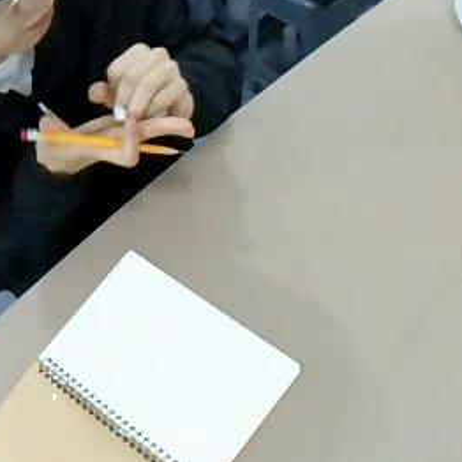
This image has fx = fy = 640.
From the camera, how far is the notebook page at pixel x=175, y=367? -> about 577 mm
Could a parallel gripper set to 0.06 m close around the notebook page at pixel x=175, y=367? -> no
